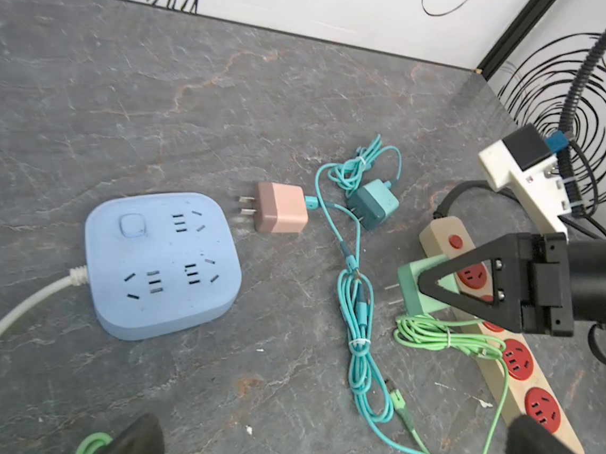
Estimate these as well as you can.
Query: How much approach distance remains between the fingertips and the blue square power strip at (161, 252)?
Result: 16.1 centimetres forward.
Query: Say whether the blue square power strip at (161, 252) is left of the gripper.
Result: Yes
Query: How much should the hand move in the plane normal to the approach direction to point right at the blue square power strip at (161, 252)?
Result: 12.8 centimetres left / 4.7 centimetres down.
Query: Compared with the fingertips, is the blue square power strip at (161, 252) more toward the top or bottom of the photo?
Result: Top.
